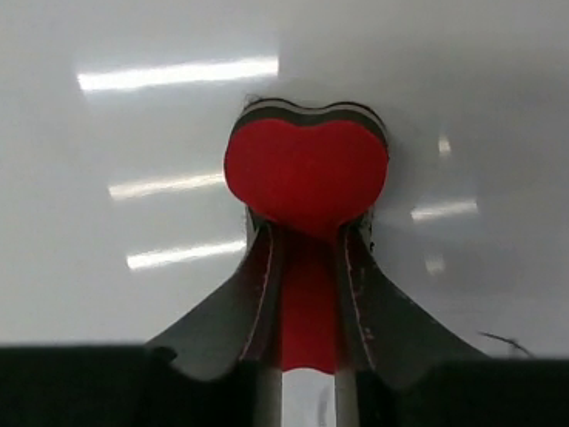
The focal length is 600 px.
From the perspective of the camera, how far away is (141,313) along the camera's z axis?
19.4 cm

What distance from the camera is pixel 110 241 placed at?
18.3 centimetres

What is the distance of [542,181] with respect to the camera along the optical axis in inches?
6.22

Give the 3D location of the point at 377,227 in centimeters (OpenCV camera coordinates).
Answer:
(2.6, 0.4, 17.1)

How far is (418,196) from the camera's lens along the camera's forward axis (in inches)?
6.49

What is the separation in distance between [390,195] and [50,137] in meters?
0.096

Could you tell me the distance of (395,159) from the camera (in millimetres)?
157

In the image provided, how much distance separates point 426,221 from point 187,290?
0.248 feet

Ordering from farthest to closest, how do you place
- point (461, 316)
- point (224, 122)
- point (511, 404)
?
point (461, 316), point (224, 122), point (511, 404)

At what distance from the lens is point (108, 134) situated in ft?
0.543

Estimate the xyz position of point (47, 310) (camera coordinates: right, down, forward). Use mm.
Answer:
(-76, 31, 199)

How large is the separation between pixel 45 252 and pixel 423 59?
126 mm

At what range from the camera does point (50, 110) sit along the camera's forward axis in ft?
0.539

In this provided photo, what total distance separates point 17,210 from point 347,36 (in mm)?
110

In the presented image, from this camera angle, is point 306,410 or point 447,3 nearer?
point 447,3

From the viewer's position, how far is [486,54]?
0.138 metres

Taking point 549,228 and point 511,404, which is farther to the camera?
point 549,228

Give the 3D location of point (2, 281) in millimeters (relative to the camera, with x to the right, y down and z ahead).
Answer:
(-89, 21, 195)

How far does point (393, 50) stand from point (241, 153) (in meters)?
0.044

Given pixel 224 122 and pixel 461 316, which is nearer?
pixel 224 122

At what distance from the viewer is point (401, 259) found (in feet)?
0.576

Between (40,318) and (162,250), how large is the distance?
5.1cm

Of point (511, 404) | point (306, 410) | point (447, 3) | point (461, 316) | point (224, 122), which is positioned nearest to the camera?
point (511, 404)
